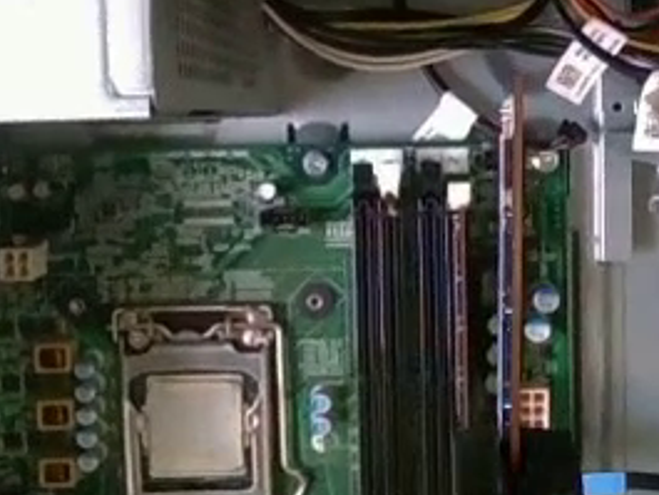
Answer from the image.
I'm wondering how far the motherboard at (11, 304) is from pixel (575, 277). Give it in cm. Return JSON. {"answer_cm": 18.0}
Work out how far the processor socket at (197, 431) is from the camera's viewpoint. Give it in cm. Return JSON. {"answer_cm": 31.9}
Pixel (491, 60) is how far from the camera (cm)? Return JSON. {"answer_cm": 31.1}
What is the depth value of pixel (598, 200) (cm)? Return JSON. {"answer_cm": 31.1}
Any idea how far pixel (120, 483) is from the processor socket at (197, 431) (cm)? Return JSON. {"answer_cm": 3.2}
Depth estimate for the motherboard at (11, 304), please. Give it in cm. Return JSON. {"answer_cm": 32.3}
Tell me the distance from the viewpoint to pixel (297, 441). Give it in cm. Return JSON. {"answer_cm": 32.1}
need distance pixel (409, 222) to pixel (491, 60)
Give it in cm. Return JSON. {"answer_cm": 6.0}
